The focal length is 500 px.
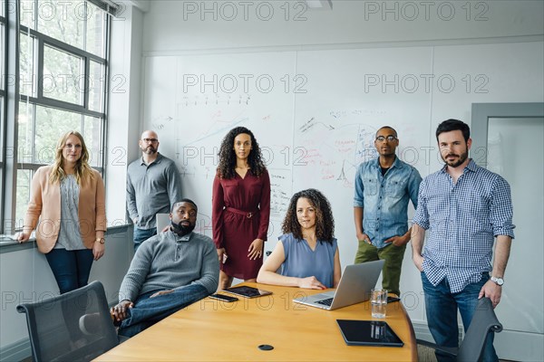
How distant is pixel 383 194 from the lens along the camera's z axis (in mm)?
3770

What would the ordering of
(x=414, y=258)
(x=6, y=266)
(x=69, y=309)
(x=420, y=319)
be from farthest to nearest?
(x=420, y=319) → (x=6, y=266) → (x=414, y=258) → (x=69, y=309)

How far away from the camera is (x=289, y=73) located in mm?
4504

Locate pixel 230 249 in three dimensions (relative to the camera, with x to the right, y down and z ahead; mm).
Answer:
(-298, 495, 3637)

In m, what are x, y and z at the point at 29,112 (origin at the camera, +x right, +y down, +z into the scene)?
(-1.85, -0.52, 3.84)

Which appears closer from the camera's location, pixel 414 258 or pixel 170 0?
pixel 414 258

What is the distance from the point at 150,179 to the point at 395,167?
2.16 m

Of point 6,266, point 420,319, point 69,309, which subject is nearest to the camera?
point 69,309

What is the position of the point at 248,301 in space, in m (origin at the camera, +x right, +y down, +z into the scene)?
(-0.11, 0.57, 2.38)

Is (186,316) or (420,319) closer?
(186,316)

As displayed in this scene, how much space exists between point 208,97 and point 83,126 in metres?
1.15

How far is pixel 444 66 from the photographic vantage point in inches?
163

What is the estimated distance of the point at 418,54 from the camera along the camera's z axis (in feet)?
13.7

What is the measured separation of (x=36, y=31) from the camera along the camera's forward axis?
3.86m

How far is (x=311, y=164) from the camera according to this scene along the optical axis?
175 inches

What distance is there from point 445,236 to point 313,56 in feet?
7.79

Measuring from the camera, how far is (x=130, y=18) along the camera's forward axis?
4.71 m

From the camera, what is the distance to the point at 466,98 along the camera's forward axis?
4.08m

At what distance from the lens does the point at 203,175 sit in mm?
4754

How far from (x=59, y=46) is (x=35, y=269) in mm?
1831

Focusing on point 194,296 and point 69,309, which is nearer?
point 69,309

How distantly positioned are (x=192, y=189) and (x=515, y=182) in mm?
2796

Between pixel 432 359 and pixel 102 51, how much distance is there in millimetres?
3841
